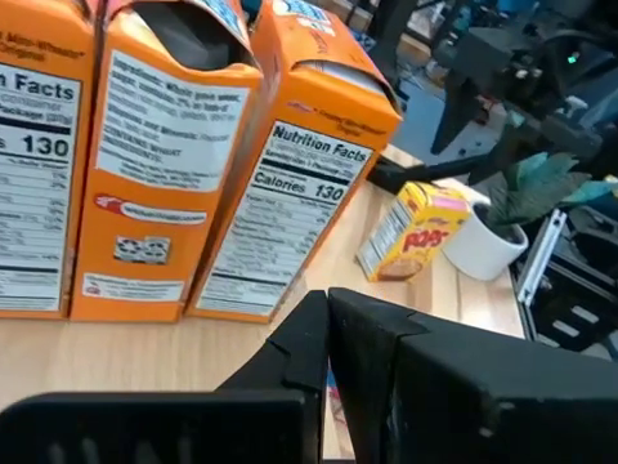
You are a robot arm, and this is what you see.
**how much further back is the surface at [585, 300] compared to the surface at [130, 330]
A: 36.5 cm B: 25.0 cm C: 53.4 cm D: 17.1 cm**
C: 53.4 cm

**Does the camera see the surface at [77, 226] at a greater distance than the surface at [111, 72]?
A: No B: Yes**
B: Yes

**What depth does the camera see the surface at [594, 34] at?
A: 36.9 cm B: 22.1 cm C: 13.2 cm D: 7.9 cm**
A: 36.9 cm

**How far is the surface at [45, 83] from me, looking through this camera?
A: 9.1 cm B: 14.1 cm**
A: 9.1 cm

**Depth estimate for the surface at [355, 325], please.
A: 7.9 cm B: 34.4 cm C: 71.9 cm D: 16.4 cm**
A: 7.9 cm

**Kindly provide the distance between the surface at [77, 226] and the surface at [585, 300].
A: 78.4 cm B: 46.1 cm**
A: 78.4 cm

**I need the actual distance from the surface at [594, 34] to the surface at [130, 330], not the on-screen one.
A: 10.1 cm B: 89.1 cm C: 43.1 cm D: 20.8 cm**
C: 43.1 cm

